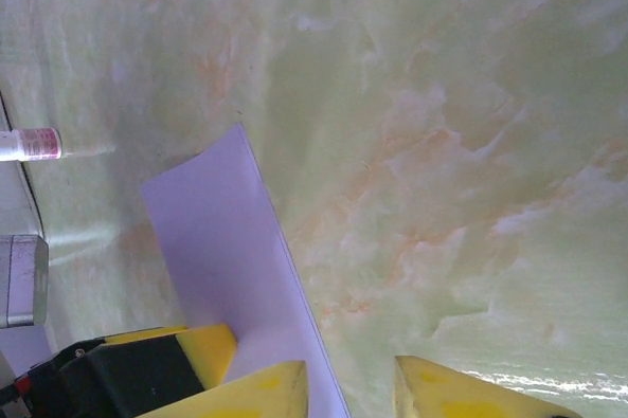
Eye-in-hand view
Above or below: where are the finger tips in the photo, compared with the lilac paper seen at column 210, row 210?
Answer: below
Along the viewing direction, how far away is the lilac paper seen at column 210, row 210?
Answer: 23.7 centimeters
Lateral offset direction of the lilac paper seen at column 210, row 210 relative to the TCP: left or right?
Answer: left
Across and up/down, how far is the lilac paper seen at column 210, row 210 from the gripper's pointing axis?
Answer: left by 7.8 centimeters; down by 2.4 centimeters
